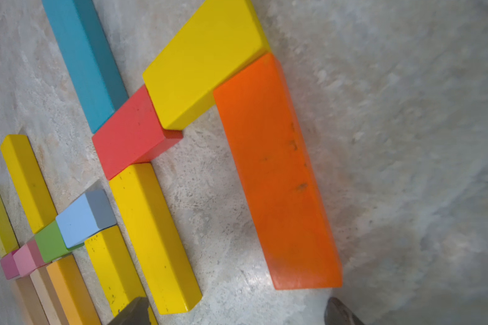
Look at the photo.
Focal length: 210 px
Based on the wrist camera, what up or down move of the end effector aligns it with the teal bar at column 85, row 55? Answer: Up: 9.9 cm.
Work out how much the end effector should move sideways and vertically to point at the orange bar at column 277, row 170. Answer: Right: 1.7 cm and up: 5.6 cm.
Do you need to move left to be aligned with the teal bar at column 85, row 55? Return a boolean. Answer: True
How far ahead of the fingertips is the orange bar at column 277, row 170, measured along the gripper's pointing direction? Answer: 1.6 cm.
